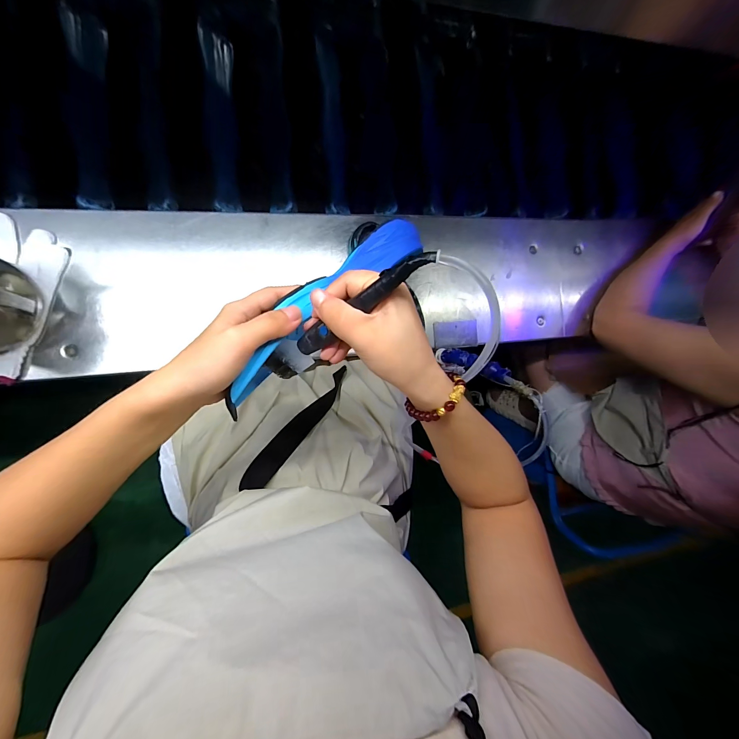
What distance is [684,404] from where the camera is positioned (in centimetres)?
55.4

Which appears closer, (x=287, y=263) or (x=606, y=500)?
(x=287, y=263)

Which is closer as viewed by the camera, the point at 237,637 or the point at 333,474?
the point at 237,637

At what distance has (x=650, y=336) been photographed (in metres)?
0.600

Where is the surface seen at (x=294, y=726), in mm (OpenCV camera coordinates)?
(-33, 159, 140)

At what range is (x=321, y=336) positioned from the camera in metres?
0.241

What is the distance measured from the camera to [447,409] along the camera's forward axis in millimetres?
240

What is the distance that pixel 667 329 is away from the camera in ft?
1.826

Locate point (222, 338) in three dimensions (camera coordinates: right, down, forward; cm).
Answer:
(-10.1, -2.1, 21.6)

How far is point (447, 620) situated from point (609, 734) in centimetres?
9.2

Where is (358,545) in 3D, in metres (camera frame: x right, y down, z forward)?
(-0.009, 0.142, 0.255)

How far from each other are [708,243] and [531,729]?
37.09 inches

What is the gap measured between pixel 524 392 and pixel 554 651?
27.7 centimetres

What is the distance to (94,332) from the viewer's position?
1.507 ft

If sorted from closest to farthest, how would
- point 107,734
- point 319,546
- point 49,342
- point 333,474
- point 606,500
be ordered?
1. point 107,734
2. point 319,546
3. point 333,474
4. point 49,342
5. point 606,500

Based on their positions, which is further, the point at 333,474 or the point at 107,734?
the point at 333,474

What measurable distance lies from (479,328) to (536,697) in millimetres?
511

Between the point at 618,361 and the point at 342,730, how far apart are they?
0.799 m

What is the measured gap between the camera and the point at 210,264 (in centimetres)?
48.6

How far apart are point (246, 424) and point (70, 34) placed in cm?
67.7

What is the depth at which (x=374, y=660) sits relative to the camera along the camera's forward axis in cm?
16.7

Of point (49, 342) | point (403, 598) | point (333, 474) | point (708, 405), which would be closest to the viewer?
point (403, 598)

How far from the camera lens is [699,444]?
0.553 meters
